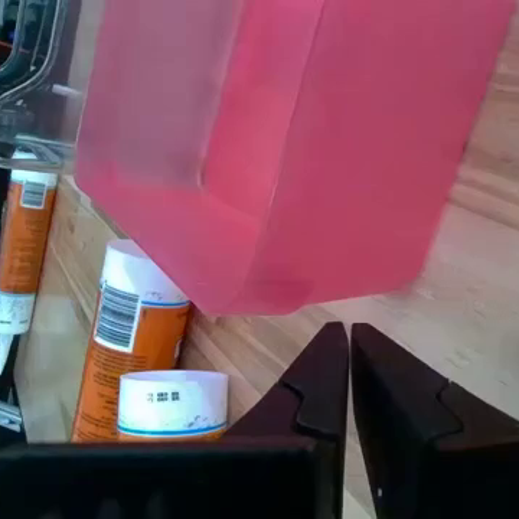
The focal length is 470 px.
left or right of the jaws: the pink bin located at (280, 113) Answer: Left.
Using the camera on the wrist, should the hand be nudged up or down to point right at the pink bin? Answer: Up.
In the direction the gripper is pointing, how far off is the pink bin, in millimetres? Answer: About 135 mm.
